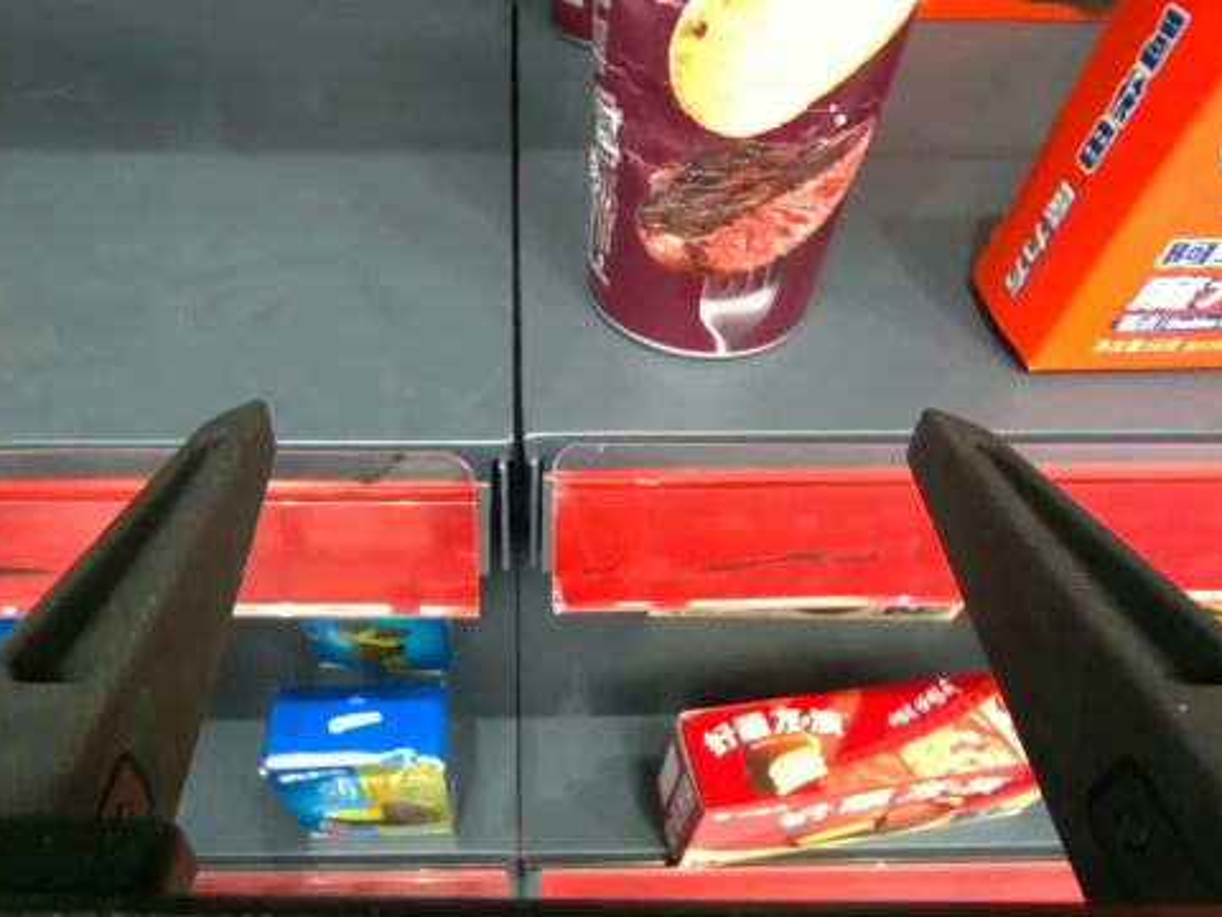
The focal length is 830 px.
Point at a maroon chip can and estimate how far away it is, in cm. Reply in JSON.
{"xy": [742, 80], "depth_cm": 17.4}
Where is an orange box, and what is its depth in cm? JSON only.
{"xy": [1167, 263], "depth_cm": 20.1}
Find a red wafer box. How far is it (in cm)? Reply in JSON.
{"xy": [866, 762], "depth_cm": 46.1}
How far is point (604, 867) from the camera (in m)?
0.527
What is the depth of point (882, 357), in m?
0.235
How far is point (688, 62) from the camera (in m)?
0.175
